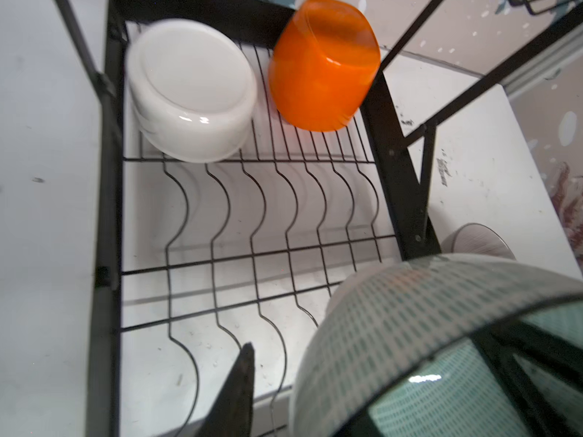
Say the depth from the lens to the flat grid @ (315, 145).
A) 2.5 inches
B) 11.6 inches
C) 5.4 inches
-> B
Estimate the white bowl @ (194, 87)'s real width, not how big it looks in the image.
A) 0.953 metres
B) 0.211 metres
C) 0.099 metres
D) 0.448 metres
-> C
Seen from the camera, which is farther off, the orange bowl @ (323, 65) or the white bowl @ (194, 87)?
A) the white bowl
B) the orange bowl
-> B
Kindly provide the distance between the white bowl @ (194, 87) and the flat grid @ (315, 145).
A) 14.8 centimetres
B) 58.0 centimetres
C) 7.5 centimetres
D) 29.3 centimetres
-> A
